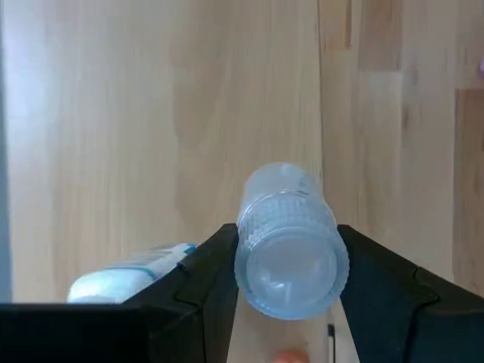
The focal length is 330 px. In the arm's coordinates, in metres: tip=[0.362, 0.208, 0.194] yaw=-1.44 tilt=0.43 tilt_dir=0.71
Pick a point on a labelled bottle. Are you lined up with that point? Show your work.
Labelled bottle: pixel (292, 262)
Where the gripper would land: (292, 241)
Error right in the picture: about 0.004 m
Error up in the picture: about -0.003 m
Picture right, in the arm's axes = (cos(yaw), sin(yaw)) = (cos(-1.44), sin(-1.44)) = (0.130, -0.991)
Picture up, in the arm's axes = (-sin(yaw), cos(yaw)) = (0.991, 0.130)
Move = error right * picture right + error up * picture up = 0.004 * (0.130, -0.991) + (-0.003) * (0.991, 0.130) = (-0.002, -0.004) m
New position = tip + move = (0.362, 0.208) + (-0.002, -0.004) = (0.360, 0.204) m
Distance to move = sqrt((-0.002)^2 + (-0.004)^2) = 0.004 m
Lined up (within 0.02 m)? 0.004 < 0.02, so yes
